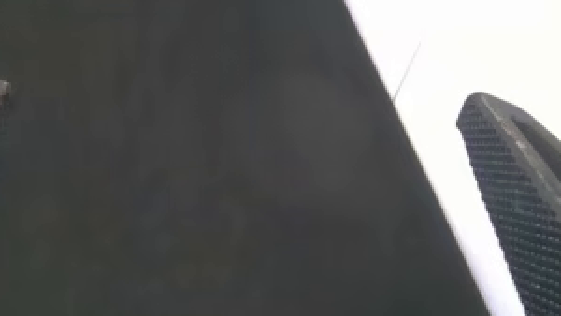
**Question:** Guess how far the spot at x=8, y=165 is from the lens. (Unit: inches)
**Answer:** 15.7 inches.

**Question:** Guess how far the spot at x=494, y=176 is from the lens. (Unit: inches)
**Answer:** 4.7 inches.

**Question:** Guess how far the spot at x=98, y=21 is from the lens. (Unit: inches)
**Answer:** 20.3 inches.

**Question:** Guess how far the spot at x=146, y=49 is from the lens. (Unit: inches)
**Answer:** 19.7 inches.

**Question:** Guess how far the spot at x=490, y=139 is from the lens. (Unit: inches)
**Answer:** 4.7 inches.

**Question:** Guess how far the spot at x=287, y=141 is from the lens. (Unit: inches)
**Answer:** 18.2 inches.

